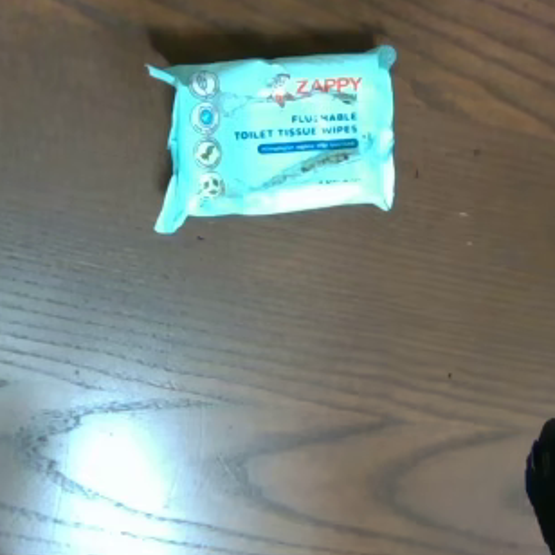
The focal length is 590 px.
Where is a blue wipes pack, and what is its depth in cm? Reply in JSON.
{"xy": [282, 143], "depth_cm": 27.5}
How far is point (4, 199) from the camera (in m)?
0.283
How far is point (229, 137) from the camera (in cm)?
26.9
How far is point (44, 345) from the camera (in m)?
0.299
